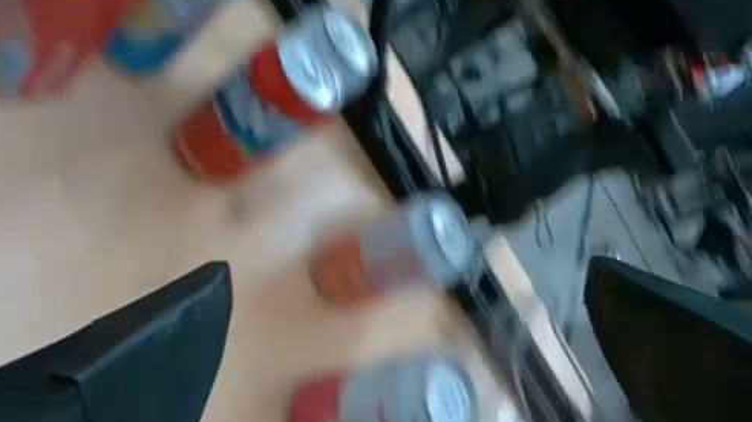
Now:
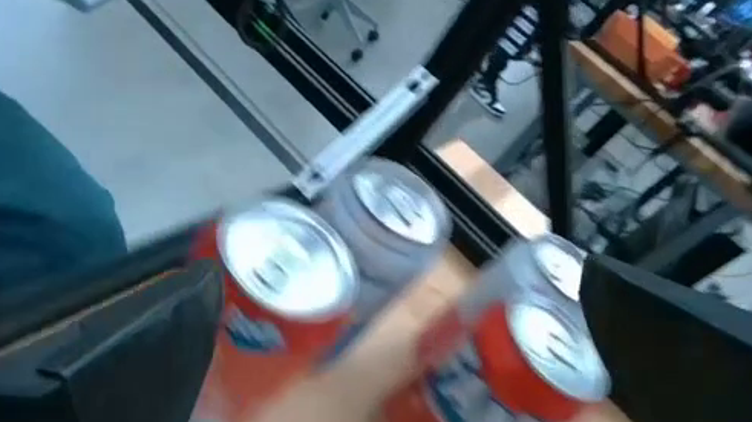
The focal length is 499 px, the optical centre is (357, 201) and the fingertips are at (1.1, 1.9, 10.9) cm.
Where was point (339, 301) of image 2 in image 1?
out of view
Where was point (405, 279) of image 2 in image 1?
[212, 0]
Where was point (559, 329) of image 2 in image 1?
[318, 62]
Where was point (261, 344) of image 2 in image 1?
out of view
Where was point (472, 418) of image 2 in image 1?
[241, 114]
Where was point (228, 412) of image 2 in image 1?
[33, 47]
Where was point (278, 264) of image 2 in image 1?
out of view
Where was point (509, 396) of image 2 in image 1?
[267, 95]
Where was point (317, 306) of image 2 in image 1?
out of view
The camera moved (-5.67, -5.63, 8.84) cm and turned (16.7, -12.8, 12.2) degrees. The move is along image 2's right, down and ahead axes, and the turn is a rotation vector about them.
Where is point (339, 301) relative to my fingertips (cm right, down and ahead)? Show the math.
Match in image 1: out of view, so can't triangulate
Depth ≈ 18.2 cm
Right of the camera = (x − centre x) × depth / focal length = (339 − 357) × 18.2 / 499 = -0.7 cm
Down from the camera = (y − centre y) × depth / focal length = (301 − 201) × 18.2 / 499 = 3.6 cm
From the fingertips = (right, down, depth) − fingertips = (-0.7, 3.6, 18.2) − (1.1, 1.9, 10.9) = (-1.8, 1.7, 7.3) cm
Would the fingertips close on that exact spot? no
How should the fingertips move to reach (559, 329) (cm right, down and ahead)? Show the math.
Match in image 1: (318, 62)
Lens distortion: small
Without the rotation = (318, 62) rotated by (-16.7, 12.8, -12.2) degrees = (417, 209)
Shift in x = 417 − 559 = -142 px
Pixels from centre = 417 − 357 = 60 px
Depth = (focal length × move right − pixels from centre × move ahead) / shift = (499 × (-5.67) − 60 × 8.84) / (-142) = (-2829.33 − 530.4) / (-142) = -3359.73 / (-142) = 23.7 cm
Right of the camera = (x − centre x) × depth / focal length = (559 − 357) × 23.7 / 499 = 9.6 cm
Down from the camera = (y − centre y) × depth / focal length = (329 − 201) × 23.7 / 499 = 6.1 cm
From the fingertips = (right, down, depth) − fingertips = (9.6, 6.1, 23.7) − (1.1, 1.9, 10.9) = (8.5, 4.2, 12.8) cm
Would the fingertips close on that exact spot? no
